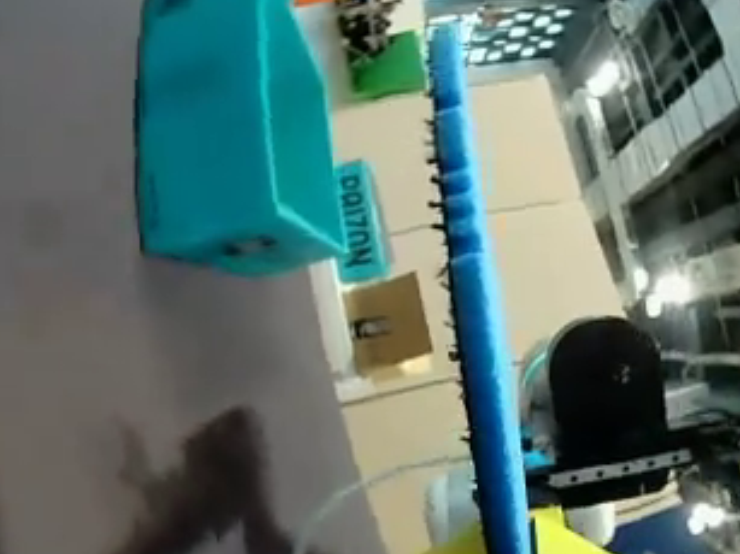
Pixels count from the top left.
The spot at pixel 673,160 sits deeper in the scene than the spot at pixel 649,468, by 19 ft.
